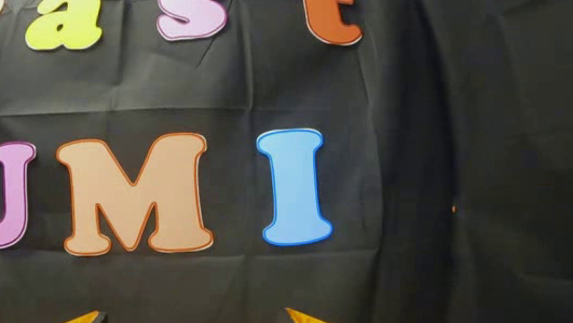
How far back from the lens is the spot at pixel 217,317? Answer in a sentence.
The spot at pixel 217,317 has a depth from the camera of 0.662 metres.
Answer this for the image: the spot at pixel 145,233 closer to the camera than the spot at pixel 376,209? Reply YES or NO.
YES
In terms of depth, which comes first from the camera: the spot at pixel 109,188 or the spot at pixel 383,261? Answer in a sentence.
Of the spot at pixel 109,188 and the spot at pixel 383,261, the shallower in depth is the spot at pixel 109,188.
